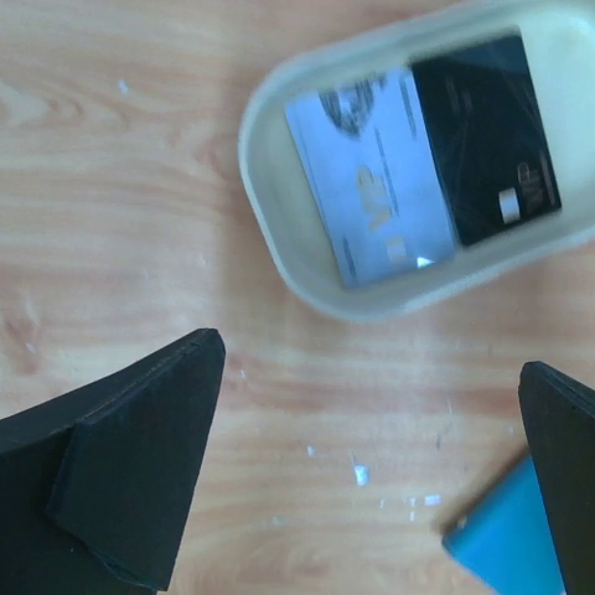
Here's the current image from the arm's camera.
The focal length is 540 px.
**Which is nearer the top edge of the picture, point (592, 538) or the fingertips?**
The fingertips

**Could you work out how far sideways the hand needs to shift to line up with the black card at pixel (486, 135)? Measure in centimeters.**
Right by 5.3 cm

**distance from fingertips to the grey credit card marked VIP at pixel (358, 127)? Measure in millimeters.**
About 129 mm

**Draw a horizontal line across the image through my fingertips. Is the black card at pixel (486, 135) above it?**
Yes

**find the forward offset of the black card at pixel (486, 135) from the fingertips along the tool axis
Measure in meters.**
About 0.136 m

